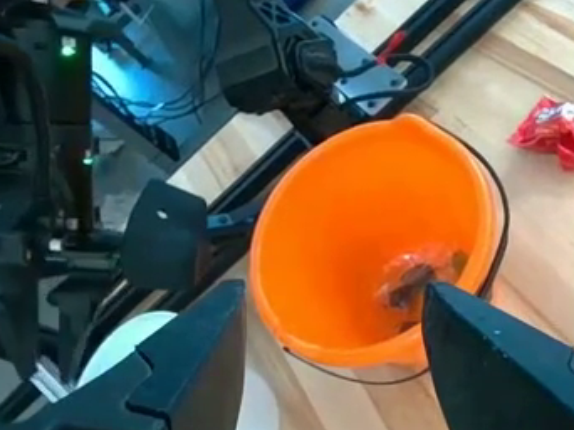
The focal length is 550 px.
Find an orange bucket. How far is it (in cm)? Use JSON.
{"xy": [388, 194], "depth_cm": 41.4}
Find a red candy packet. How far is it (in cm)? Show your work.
Location: (566, 130)
Endpoints: (560, 166), (571, 103)
Apparent span = sqrt((571 - 560)**2 + (166 - 103)**2) = 64 px
True span ~ 5.1 cm
Distance = focal length * true span / apparent span = 550 * 5.1 / 64 = 43.8 cm
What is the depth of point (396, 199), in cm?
41.7
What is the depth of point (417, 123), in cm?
35.2
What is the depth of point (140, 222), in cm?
29.1
